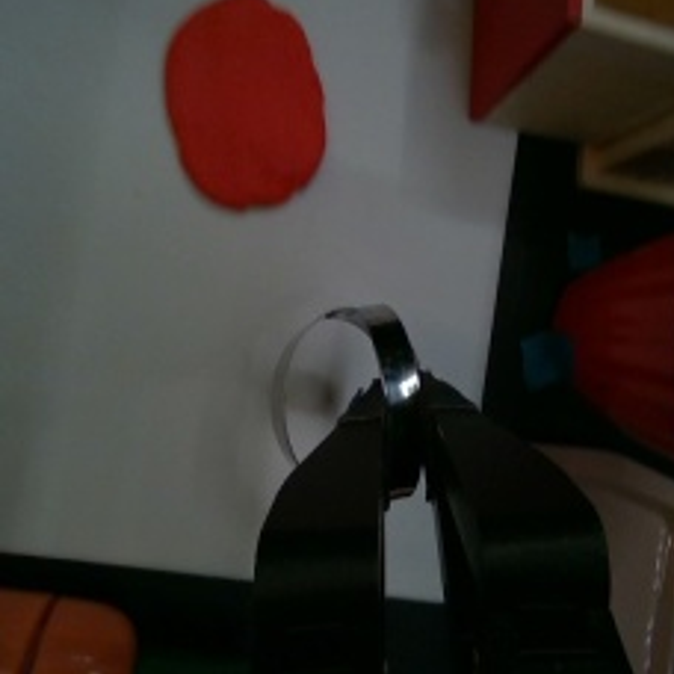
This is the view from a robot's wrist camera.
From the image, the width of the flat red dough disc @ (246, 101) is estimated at 3 in.
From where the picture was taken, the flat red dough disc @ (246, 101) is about 9 in away.
